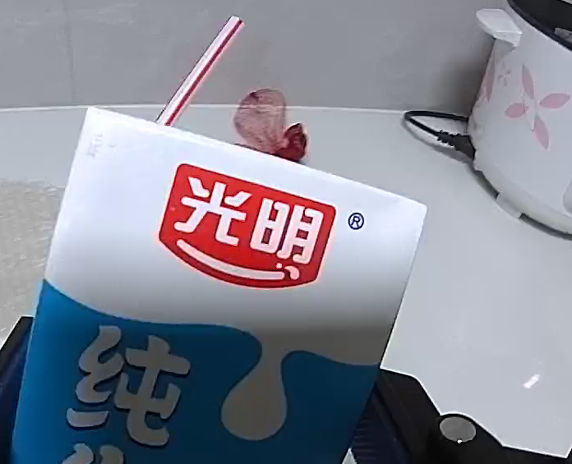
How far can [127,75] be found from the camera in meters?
0.524

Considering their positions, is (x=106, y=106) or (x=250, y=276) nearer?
(x=250, y=276)

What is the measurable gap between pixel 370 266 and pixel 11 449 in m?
0.072

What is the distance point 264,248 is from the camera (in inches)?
3.24

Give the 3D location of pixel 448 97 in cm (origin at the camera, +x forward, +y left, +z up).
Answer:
(62.3, -21.7, 17.0)

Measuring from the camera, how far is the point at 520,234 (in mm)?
492

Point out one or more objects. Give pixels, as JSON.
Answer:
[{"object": "red-striped straw", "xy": [200, 71]}]

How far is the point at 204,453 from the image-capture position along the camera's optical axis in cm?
8.3

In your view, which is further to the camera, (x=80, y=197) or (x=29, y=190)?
(x=29, y=190)

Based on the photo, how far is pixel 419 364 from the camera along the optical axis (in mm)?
364

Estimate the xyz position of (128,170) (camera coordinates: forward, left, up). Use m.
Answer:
(0.078, 0.025, 0.010)

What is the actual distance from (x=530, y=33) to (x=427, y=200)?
0.649ft

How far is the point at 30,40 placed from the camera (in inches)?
18.40

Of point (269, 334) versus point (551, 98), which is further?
point (551, 98)

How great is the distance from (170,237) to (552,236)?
0.521 m

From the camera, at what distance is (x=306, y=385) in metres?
0.085

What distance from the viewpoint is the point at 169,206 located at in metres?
0.079

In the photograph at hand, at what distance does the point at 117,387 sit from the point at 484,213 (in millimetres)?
492
